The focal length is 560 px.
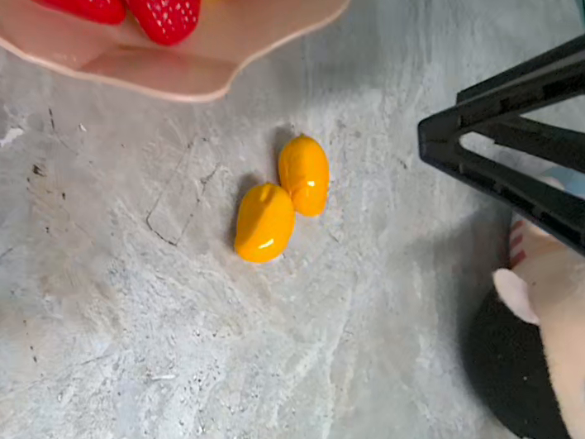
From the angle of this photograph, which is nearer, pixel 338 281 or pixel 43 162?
pixel 43 162

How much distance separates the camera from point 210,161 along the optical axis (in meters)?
0.274

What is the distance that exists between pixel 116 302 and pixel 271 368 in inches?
3.43

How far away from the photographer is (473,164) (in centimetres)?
21.5

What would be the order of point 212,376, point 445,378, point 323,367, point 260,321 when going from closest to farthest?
point 212,376 < point 260,321 < point 323,367 < point 445,378

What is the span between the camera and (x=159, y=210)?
25.0 centimetres

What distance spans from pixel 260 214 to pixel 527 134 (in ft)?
0.366

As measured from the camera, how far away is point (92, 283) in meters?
0.223

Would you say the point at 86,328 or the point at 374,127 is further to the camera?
the point at 374,127

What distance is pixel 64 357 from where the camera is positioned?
0.211 m

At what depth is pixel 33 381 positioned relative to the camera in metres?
0.201

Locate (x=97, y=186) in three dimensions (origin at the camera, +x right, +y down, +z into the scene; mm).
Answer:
(-87, -13, 232)

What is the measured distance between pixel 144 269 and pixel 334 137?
0.471 feet

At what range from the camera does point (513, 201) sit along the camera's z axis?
21.0 centimetres

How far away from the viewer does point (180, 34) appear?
0.733 feet

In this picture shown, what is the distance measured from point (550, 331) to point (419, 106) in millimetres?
151

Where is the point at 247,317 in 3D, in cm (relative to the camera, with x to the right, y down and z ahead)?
(-2.4, 4.5, 27.2)

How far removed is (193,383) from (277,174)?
111mm

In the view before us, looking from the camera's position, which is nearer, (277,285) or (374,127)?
(277,285)

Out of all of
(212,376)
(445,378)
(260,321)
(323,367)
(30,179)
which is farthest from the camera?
(445,378)

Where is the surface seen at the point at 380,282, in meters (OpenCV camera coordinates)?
(0.046, 0.034, 0.337)

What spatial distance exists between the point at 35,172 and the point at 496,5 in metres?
0.392

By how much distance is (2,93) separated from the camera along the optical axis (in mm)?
211
